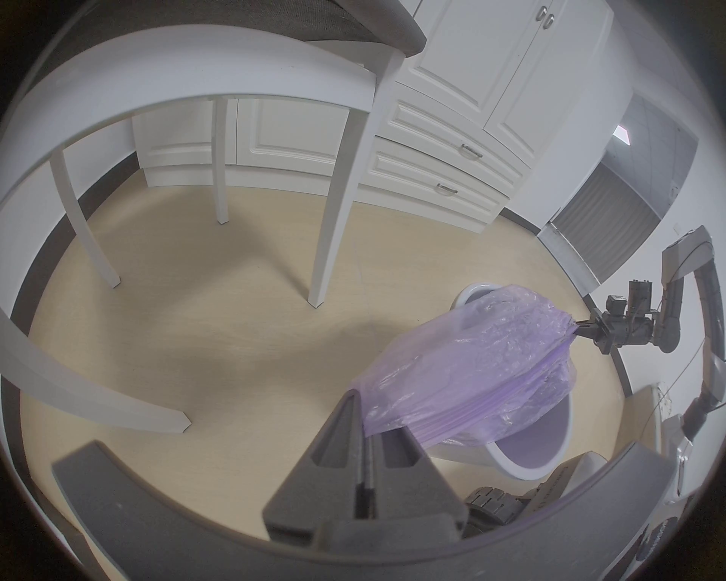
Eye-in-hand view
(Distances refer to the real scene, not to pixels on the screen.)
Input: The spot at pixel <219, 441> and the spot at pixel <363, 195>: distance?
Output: approx 0.831 m
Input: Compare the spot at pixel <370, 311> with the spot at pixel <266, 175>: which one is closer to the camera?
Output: The closer one is the spot at pixel <370, 311>.
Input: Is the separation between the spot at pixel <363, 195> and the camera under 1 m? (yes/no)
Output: yes
